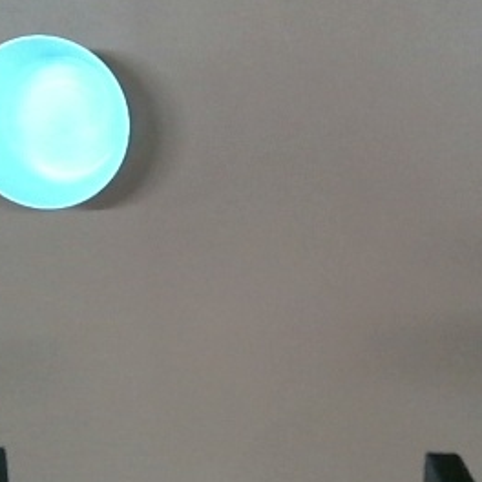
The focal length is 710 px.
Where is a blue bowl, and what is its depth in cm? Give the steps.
Location: (42, 117)
Endpoints: (43, 35), (43, 209)
Apparent span = 209 - 35 = 174 px
Physical span ≈ 12.1 cm
Depth = focal length · physical span / apparent span = 710 · 12.1 / 174 = 49.4 cm
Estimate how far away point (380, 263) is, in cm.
54.0
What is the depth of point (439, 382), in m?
0.554
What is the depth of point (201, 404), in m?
0.563
